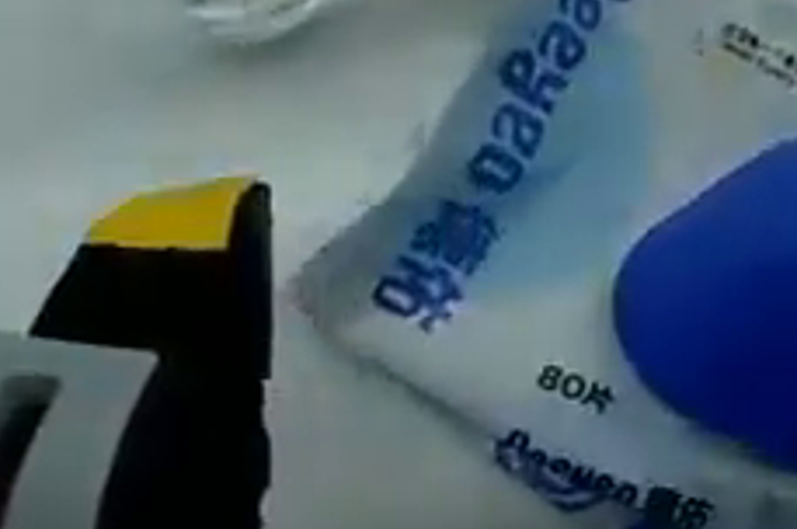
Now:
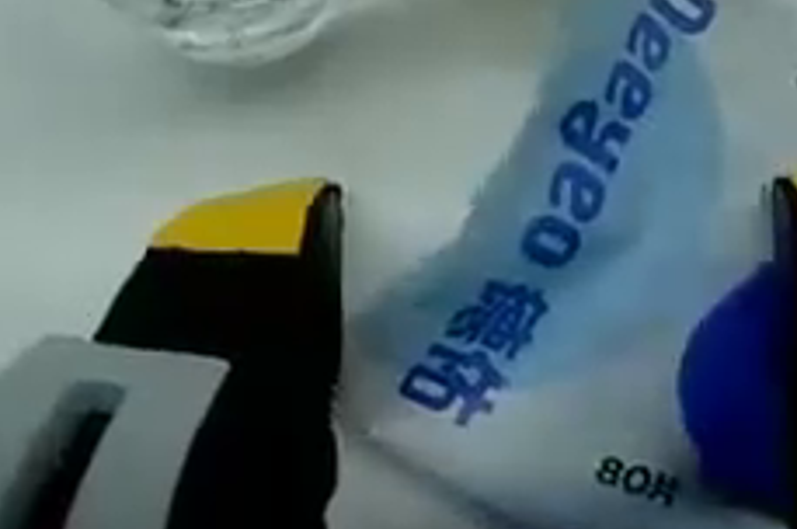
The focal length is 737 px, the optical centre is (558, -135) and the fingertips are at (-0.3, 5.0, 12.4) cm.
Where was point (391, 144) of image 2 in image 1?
[375, 91]
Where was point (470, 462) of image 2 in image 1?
[431, 365]
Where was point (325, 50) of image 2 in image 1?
[322, 19]
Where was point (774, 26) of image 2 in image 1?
out of view
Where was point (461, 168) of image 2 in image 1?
[424, 108]
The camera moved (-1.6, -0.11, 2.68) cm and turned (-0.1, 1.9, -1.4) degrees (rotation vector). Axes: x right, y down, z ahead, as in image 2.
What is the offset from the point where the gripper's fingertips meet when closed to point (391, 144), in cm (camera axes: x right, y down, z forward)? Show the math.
Match in image 1: (375, 91)
Lens distortion: too large to triangulate
Estimated depth ≈ 13.1 cm
Right of the camera ≈ -3.2 cm
Down from the camera ≈ 5.3 cm
Offset = (right, down, depth) - fingertips = (-3.2, 5.3, 13.1) - (-0.3, 5.0, 12.4) = (-2.9, 0.3, 0.7) cm
Between the fingers? maybe
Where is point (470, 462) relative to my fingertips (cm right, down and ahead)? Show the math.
Match in image 1: (431, 365)
Lens distortion: too large to triangulate
Estimated depth ≈ 9.1 cm
Right of the camera ≈ -1.5 cm
Down from the camera ≈ 9.9 cm
Offset = (right, down, depth) - fingertips = (-1.5, 9.9, 9.1) - (-0.3, 5.0, 12.4) = (-1.2, 4.9, -3.3) cm
Between the fingers? no
